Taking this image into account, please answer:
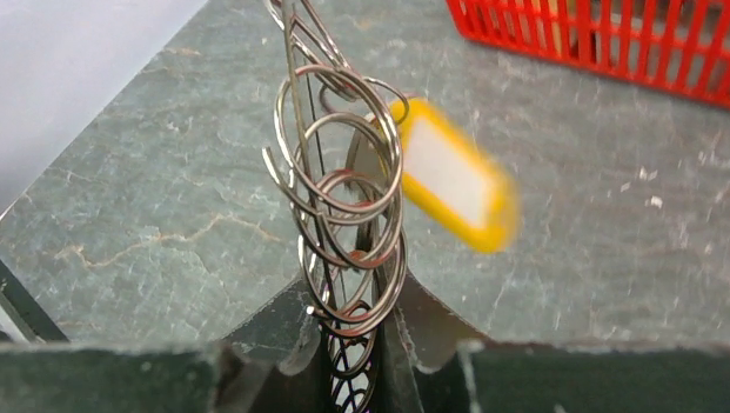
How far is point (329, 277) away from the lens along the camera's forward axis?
112 millimetres

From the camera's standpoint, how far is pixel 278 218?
1.523 ft

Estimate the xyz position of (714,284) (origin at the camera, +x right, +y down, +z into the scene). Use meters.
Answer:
(0.227, 0.050, 0.330)

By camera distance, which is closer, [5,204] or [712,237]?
[712,237]

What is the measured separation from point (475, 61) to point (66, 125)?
538 mm

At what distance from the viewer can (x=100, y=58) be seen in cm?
66.7

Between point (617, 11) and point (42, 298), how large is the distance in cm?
57.6

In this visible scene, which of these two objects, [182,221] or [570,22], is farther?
[182,221]

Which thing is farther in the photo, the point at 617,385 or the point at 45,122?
the point at 45,122

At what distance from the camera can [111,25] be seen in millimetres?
661

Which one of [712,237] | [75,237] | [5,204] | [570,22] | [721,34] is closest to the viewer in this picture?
[721,34]

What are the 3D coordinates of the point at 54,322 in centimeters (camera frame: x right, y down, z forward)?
(-29.8, 11.2, 48.5)

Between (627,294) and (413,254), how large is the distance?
6.04 inches

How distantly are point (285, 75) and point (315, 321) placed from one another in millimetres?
505

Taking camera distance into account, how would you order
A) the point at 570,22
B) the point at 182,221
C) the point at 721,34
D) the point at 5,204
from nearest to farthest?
the point at 721,34
the point at 570,22
the point at 182,221
the point at 5,204

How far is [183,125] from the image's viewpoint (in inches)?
22.46

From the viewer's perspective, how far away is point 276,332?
82 millimetres

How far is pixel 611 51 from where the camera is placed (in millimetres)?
402

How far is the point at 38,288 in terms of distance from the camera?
513mm

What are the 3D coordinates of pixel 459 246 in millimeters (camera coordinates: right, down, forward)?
(73, 31, 396)

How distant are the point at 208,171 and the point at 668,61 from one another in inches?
16.59

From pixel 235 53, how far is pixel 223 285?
0.30 m

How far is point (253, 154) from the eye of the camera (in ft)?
1.69
